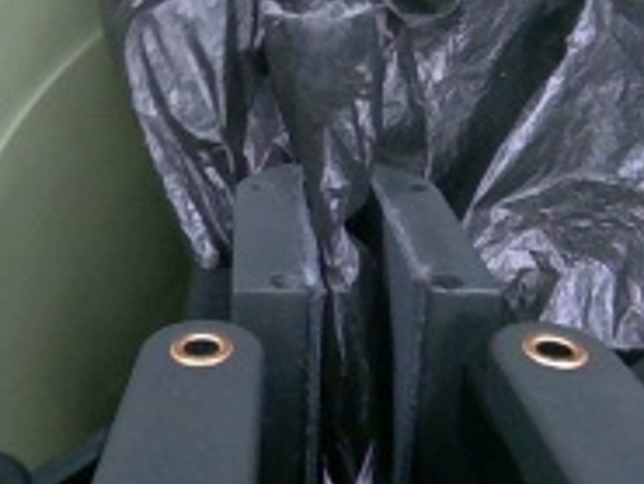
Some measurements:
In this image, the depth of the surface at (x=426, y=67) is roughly 13.2 cm.
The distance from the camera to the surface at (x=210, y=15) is 12.7 cm.
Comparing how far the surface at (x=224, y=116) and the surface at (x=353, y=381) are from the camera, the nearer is the surface at (x=353, y=381).
